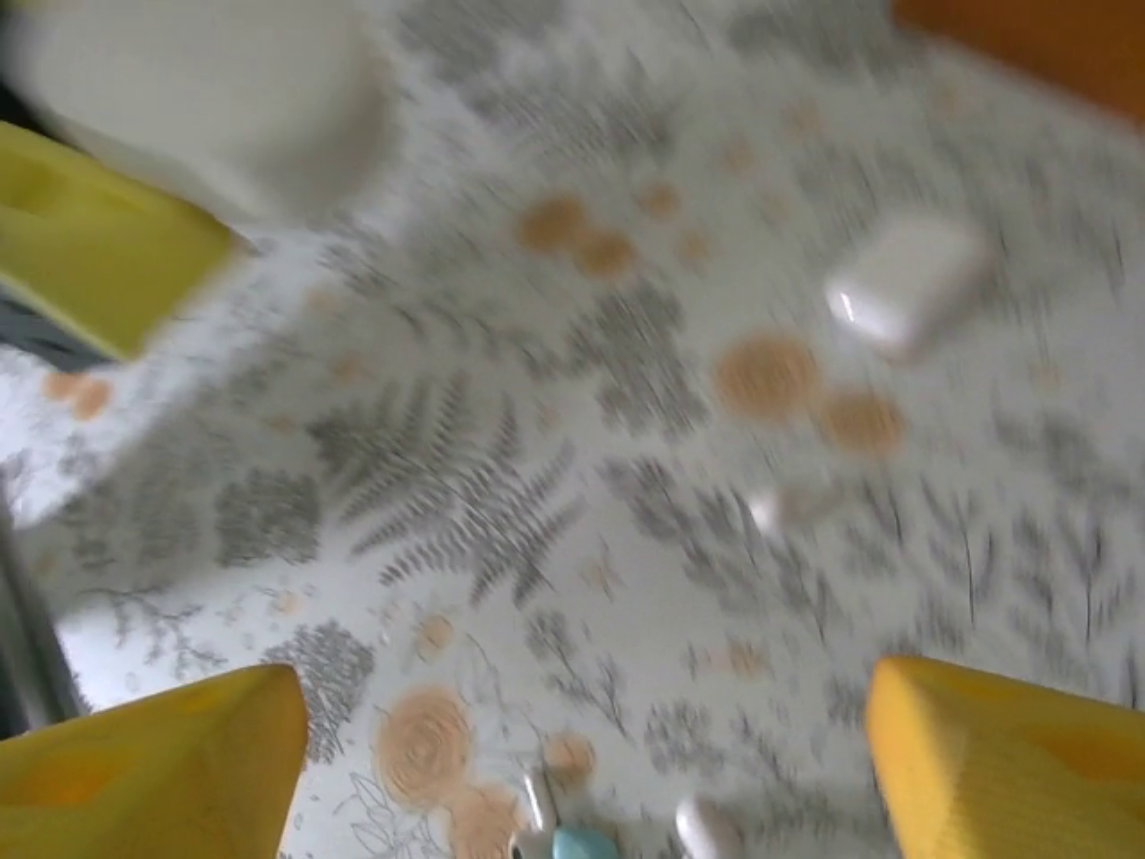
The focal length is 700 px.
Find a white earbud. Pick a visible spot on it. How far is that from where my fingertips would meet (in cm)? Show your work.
Where the fingertips would meet: pixel (586, 695), depth ≈ 9.3 cm
White earbud: pixel (707, 827), depth ≈ 21.0 cm
Ahead = object depth − fingertip depth = 21.0 − 9.3 = 11.7 cm
Right of the fingertips ≈ 3.8 cm
Down from the fingertips ≈ 8.5 cm
Straight-line distance = √(ahead² + right² + down²) = √(11.7² + 3.8² + 8.5²) = 15.0 cm
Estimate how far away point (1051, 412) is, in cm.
24.0
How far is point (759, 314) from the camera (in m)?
0.297
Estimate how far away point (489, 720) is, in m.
0.256
